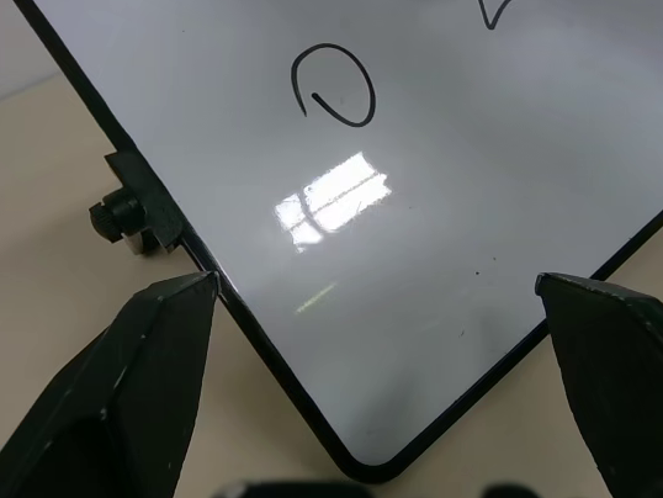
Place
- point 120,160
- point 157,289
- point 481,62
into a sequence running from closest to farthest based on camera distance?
1. point 157,289
2. point 120,160
3. point 481,62

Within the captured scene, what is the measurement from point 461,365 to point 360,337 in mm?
34

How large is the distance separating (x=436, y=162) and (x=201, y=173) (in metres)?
0.079

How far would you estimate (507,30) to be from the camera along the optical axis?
18.8 cm

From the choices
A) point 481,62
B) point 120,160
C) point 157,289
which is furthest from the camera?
point 481,62

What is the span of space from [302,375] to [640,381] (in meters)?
0.091

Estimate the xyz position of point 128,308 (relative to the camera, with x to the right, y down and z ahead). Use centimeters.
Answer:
(-3.2, 0.9, 7.5)

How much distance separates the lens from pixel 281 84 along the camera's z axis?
0.532ft

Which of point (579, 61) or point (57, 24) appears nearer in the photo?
point (57, 24)

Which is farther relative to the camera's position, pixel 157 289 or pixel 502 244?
pixel 502 244

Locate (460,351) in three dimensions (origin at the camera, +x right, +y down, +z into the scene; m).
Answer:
(0.040, 0.033, 0.152)

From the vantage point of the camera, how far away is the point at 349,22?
0.174m

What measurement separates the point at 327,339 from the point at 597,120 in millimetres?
138

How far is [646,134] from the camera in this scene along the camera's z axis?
0.624 feet

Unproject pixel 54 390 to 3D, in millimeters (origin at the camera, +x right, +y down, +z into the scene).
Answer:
(-36, 18, 63)

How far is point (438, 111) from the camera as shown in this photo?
0.173 meters

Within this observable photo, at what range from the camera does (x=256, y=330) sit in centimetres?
14.2

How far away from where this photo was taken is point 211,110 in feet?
0.508

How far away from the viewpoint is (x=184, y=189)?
147 millimetres

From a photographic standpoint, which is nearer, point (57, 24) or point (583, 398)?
point (583, 398)

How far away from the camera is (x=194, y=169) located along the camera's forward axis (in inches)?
5.88

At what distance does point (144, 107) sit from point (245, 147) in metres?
0.033

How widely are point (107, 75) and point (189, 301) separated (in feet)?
0.327
